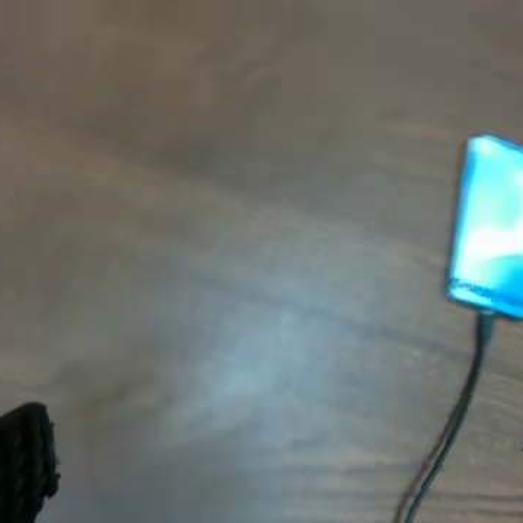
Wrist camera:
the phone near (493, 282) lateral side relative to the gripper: right
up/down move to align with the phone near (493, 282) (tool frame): down: 113 millimetres
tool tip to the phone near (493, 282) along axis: 271 millimetres
